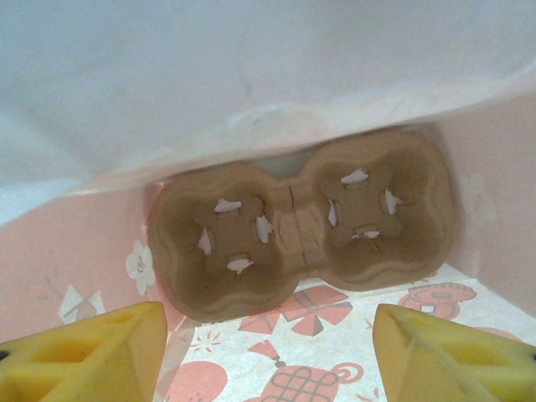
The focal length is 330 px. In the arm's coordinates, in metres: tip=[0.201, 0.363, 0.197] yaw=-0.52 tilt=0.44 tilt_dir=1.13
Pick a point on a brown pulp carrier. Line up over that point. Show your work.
Brown pulp carrier: pixel (301, 222)
Where the gripper would land: (277, 243)
Error right in the image ≈ 0.017 m
Error up in the image ≈ 0.015 m
Image right, in the arm's axes = (cos(yaw), sin(yaw)) = (cos(-0.52), sin(-0.52)) = (0.868, -0.497)
Image up, in the arm's axes = (-sin(yaw), cos(yaw)) = (0.497, 0.868)
Move = error right * image right + error up * image up = 0.017 * (0.868, -0.497) + 0.015 * (0.497, 0.868) = (0.022, 0.005) m
New position = tip + move = (0.201, 0.363) + (0.022, 0.005) = (0.223, 0.368) m
Length of the move = sqrt(0.022^2 + 0.005^2) = 0.023 m
Lined up to begin with (within 0.02 m)? 0.023 >= 0.02, so no
